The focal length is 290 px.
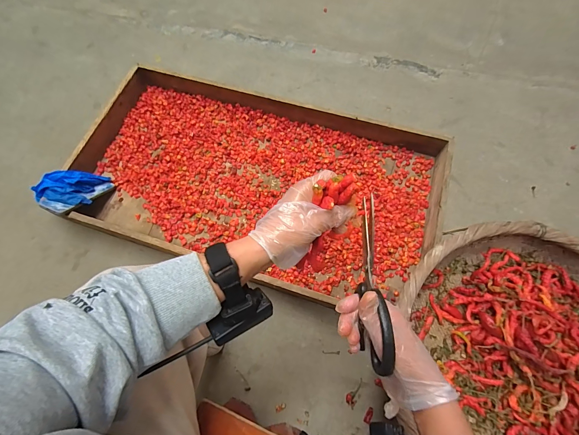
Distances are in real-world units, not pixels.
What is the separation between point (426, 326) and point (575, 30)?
3.995 feet

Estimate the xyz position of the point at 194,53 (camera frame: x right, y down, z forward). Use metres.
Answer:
(-0.334, -0.576, 1.017)

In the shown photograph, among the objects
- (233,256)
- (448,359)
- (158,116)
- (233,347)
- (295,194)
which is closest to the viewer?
(233,256)

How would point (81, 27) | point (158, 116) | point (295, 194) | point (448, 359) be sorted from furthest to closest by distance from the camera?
point (81, 27), point (158, 116), point (448, 359), point (295, 194)

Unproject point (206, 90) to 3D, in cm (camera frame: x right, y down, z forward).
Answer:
(-25.4, -39.0, 88.6)

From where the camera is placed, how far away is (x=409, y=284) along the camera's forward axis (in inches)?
20.57

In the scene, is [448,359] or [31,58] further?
[31,58]

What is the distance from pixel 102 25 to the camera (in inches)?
42.46

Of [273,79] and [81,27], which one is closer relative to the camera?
[273,79]

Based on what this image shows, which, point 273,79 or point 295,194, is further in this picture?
point 273,79

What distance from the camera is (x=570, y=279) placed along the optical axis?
57.9 centimetres

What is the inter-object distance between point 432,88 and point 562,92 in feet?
1.318

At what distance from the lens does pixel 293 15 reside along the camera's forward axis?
1.074 m

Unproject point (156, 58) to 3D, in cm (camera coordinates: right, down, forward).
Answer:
(-47.3, -56.5, 103.1)

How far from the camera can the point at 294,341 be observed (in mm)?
695

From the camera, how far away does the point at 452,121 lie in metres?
0.899

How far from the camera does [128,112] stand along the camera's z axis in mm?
879

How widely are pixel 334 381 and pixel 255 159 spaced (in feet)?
1.972

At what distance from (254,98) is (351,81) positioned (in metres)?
0.345

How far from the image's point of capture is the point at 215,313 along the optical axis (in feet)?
0.968

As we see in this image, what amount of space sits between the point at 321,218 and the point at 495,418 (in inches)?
20.71

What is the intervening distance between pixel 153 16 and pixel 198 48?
0.266 metres

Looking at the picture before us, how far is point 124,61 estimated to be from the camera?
40.18 inches
